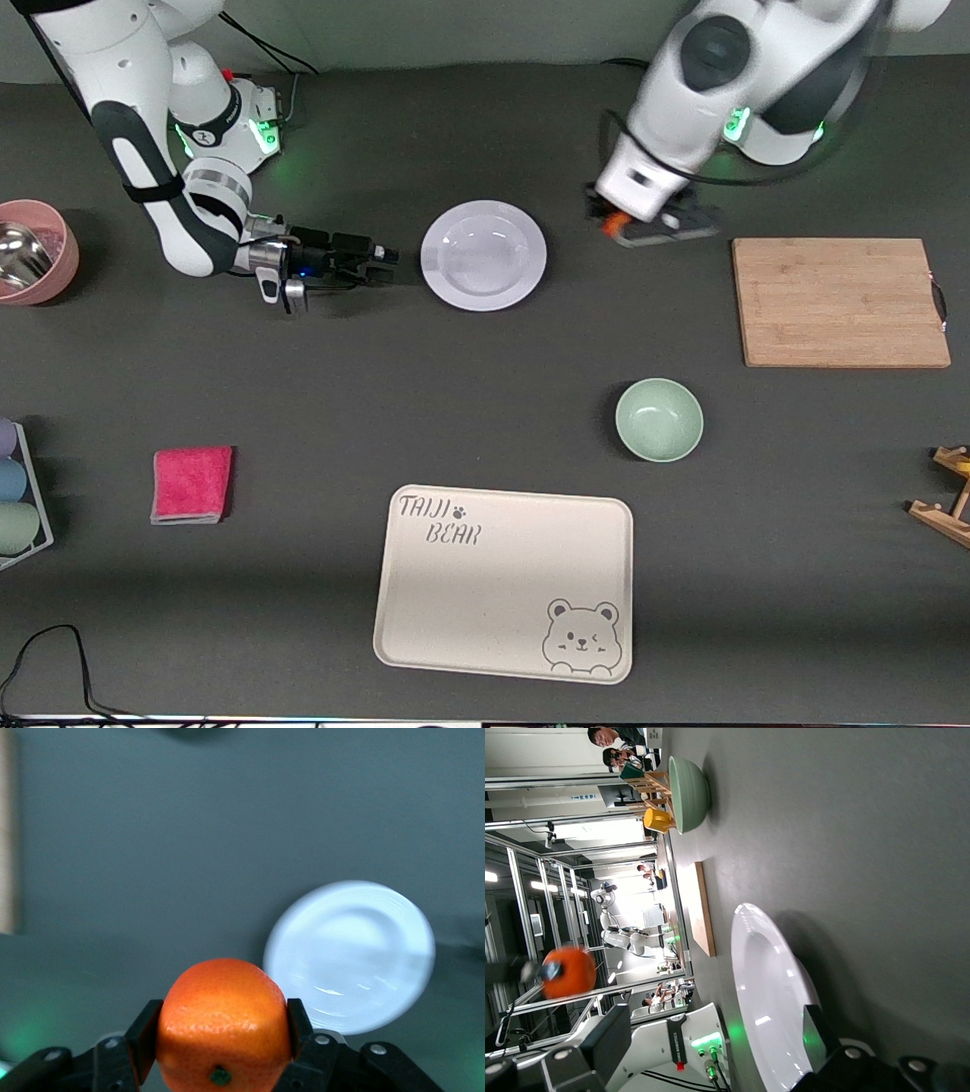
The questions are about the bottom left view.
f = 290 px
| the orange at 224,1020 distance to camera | 12.4cm |
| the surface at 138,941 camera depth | 39.5cm |
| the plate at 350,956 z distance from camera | 40.6cm |
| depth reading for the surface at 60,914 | 37.7cm |
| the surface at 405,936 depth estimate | 39.5cm |
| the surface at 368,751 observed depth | 34.3cm |
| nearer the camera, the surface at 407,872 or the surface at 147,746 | the surface at 147,746 |
